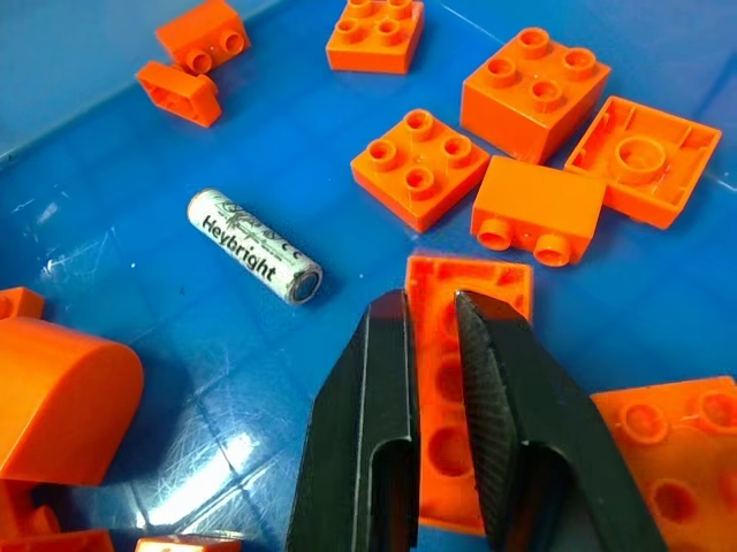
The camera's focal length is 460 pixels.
(1) The spot at pixel (184, 177) closer than 24 centimetres to the lens? Format: JSON
Solution: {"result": true}
(2) Distance of the batteries from the lens? (in cm) Format: JSON
Solution: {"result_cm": 13}
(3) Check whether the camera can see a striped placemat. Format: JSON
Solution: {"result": false}
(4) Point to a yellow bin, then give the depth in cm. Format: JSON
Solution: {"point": null, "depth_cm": null}
